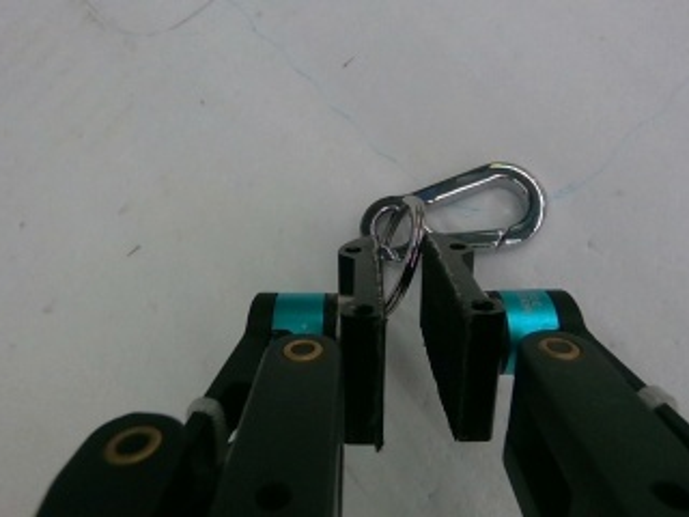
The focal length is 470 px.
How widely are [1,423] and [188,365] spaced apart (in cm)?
6.2

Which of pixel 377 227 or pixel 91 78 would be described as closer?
pixel 377 227

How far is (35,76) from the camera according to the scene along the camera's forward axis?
0.172 meters

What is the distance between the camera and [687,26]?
127 mm

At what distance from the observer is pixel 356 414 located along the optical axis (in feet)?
0.252

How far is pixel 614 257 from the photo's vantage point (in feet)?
0.382

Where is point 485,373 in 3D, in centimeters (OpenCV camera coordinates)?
(2.3, 1.8, 7.5)

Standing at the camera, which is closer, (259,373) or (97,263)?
(259,373)

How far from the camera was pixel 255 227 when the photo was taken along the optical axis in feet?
0.455

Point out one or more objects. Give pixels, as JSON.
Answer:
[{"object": "key ring", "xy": [395, 244]}]

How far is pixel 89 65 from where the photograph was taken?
167 millimetres

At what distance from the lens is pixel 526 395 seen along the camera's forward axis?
0.213 ft

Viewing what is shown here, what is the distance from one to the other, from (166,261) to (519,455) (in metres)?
0.112

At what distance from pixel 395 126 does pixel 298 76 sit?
3.7cm

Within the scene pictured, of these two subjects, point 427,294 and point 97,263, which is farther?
point 97,263

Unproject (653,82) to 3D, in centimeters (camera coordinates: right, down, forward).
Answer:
(8.4, -4.8, 12.5)

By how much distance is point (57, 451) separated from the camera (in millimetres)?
135

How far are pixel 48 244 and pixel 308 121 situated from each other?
9.3 cm
